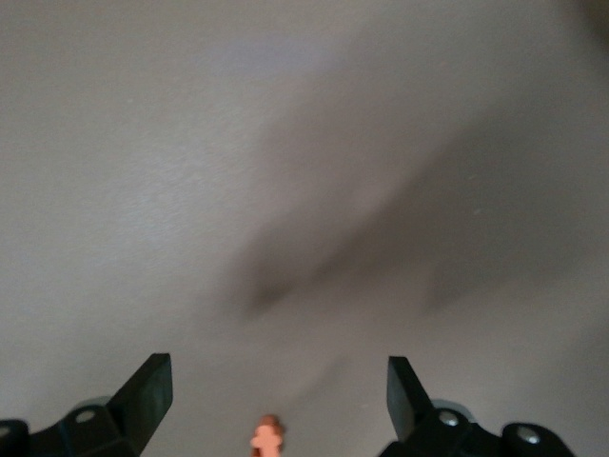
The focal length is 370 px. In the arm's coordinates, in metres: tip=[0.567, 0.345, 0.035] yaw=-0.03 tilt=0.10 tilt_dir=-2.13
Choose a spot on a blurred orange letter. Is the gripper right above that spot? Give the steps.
Blurred orange letter: pixel (267, 438)
Where the gripper would land: (290, 323)
Error right in the image ≈ -0.013 m
Error up in the image ≈ -0.066 m
Image right, in the arm's axes = (cos(yaw), sin(yaw)) = (cos(-0.03), sin(-0.03)) = (1.000, -0.030)
Image up, in the arm's axes = (-sin(yaw), cos(yaw)) = (0.030, 1.000)
Move = error right × image right + error up × image up = -0.013 × (1.000, -0.030) + (-0.066) × (0.030, 1.000) = (-0.015, -0.066) m
Target = tip + move = (0.567, 0.345) + (-0.015, -0.066) = (0.552, 0.279) m
Distance to move = √((-0.015)² + (-0.066)²) = 0.068 m
Lined up (within 0.02 m)? 0.068 ≥ 0.02, so no
